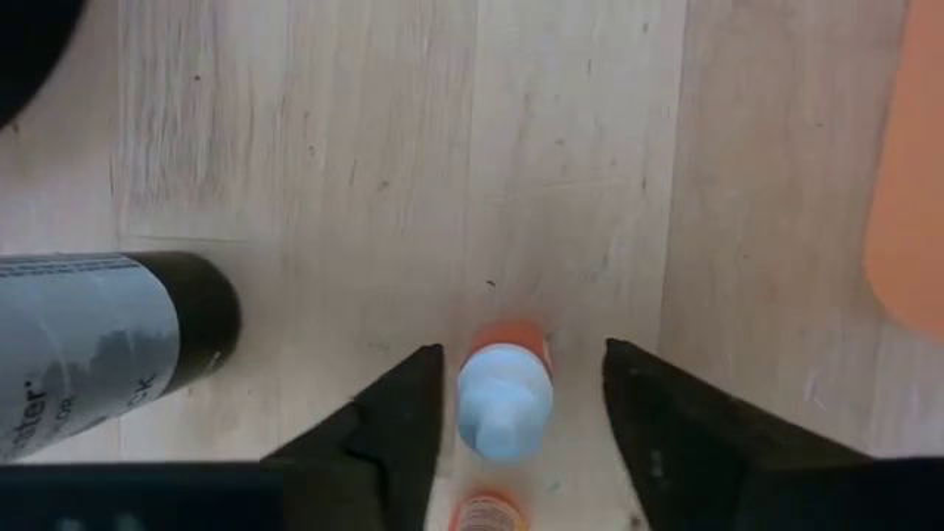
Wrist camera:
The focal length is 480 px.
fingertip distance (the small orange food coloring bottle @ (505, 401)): 3 centimeters
